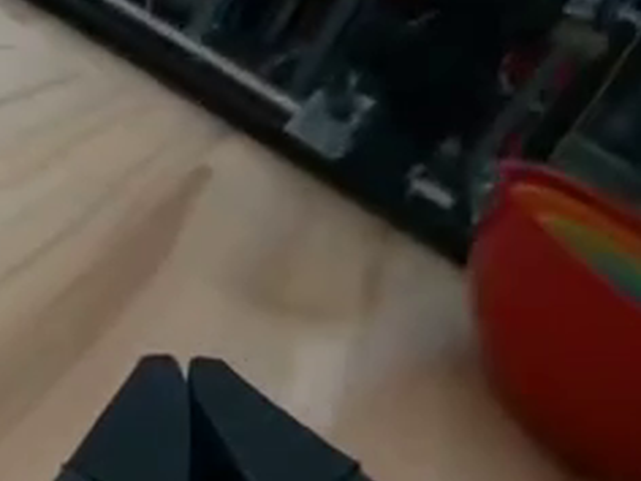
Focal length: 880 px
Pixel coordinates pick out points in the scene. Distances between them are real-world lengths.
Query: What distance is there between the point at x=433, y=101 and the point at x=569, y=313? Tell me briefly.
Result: It comes to 27.2 centimeters.
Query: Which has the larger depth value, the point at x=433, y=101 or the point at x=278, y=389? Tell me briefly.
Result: The point at x=433, y=101 is further away.
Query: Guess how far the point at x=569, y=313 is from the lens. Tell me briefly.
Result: Looks like 49.0 centimeters.
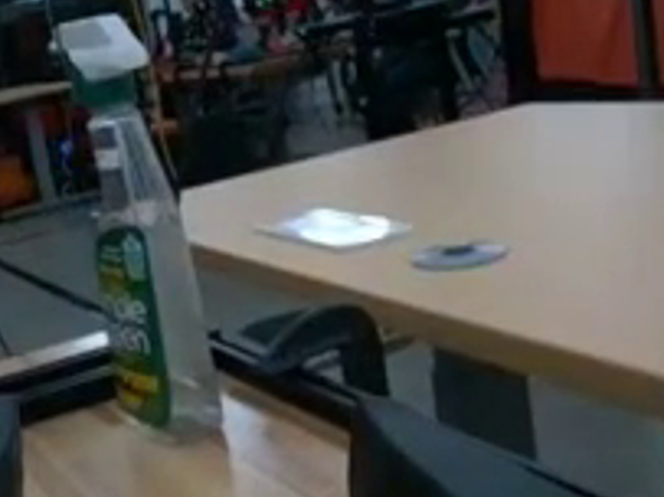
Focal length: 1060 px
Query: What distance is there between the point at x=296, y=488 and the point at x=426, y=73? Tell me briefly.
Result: It comes to 346.7 centimeters.
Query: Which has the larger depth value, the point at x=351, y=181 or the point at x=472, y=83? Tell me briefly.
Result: The point at x=472, y=83 is further away.
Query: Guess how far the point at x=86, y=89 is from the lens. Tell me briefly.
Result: Looks like 65.0 centimeters.
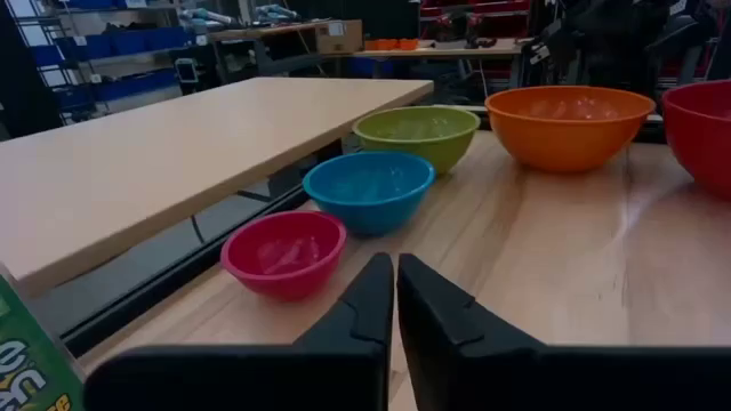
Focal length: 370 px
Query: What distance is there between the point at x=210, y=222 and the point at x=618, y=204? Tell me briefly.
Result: It comes to 53.4 centimeters.
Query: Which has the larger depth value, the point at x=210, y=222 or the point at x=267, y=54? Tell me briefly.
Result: The point at x=267, y=54 is further away.
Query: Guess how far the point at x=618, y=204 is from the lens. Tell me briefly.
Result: Looks like 45.9 centimeters.
